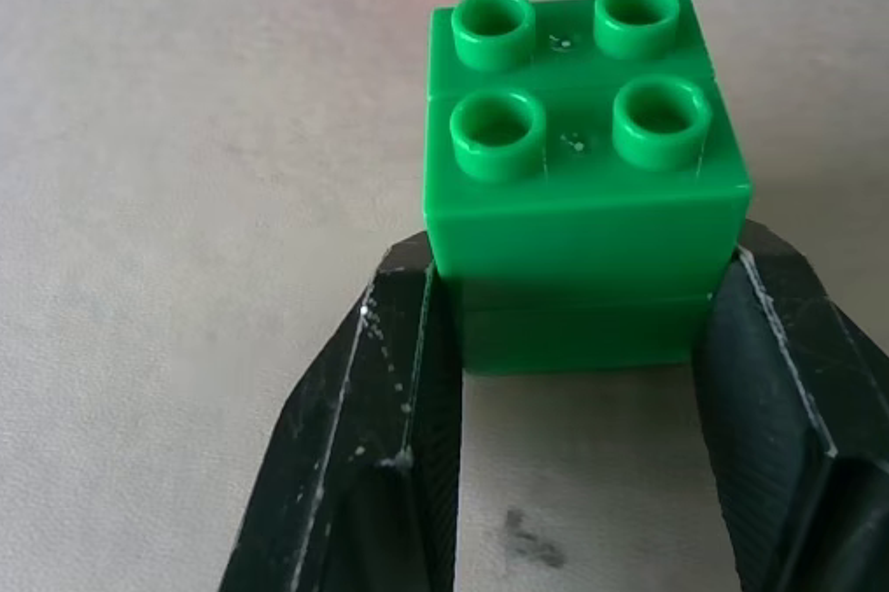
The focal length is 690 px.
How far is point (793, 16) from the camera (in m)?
0.136
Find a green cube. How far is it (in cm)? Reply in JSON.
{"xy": [587, 181], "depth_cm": 7.3}
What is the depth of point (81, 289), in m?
0.110
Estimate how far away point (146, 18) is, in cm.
14.7
